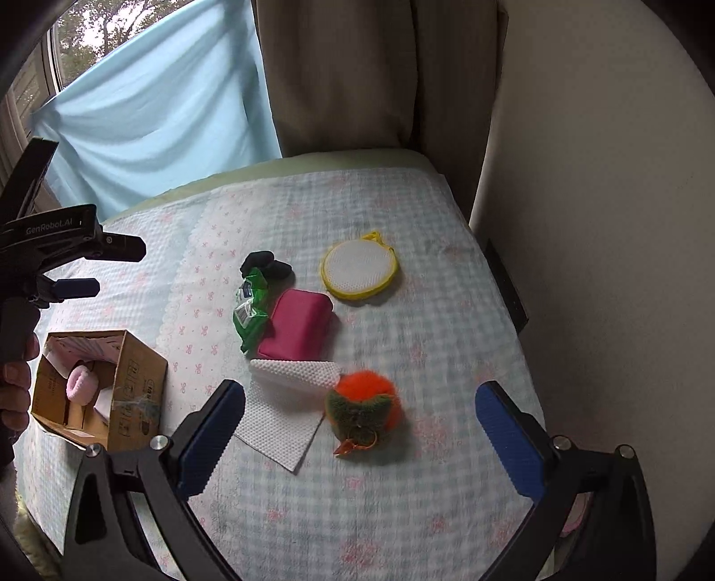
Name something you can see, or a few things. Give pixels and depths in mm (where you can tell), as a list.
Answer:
- green wipes pack (250, 309): 318 mm
- light blue cloth (157, 121): 604 mm
- pink scrunchie (83, 388)
- black scrunchie (266, 265): 383 mm
- beige wall (603, 224)
- orange-green fuzzy pompom (364, 414): 235 mm

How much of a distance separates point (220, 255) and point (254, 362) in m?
0.28

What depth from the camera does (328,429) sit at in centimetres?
28.3

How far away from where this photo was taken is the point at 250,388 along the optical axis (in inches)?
12.06

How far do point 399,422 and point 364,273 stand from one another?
7.86 inches

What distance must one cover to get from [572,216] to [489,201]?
1.044 ft

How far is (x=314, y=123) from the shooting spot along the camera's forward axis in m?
0.59

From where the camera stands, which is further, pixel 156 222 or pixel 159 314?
pixel 156 222

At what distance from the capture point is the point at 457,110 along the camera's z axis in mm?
511

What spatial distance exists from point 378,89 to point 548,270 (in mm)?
537

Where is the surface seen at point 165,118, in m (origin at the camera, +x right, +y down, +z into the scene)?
(-0.676, -0.660, 0.609)

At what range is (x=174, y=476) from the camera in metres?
0.06

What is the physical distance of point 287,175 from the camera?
0.57 meters

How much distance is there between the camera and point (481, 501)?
8.55 inches

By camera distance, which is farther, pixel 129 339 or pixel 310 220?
pixel 310 220

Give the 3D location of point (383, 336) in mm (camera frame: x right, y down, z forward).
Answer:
(32, 38, 342)

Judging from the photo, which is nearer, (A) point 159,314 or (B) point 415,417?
(B) point 415,417

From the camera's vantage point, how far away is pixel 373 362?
0.32 meters
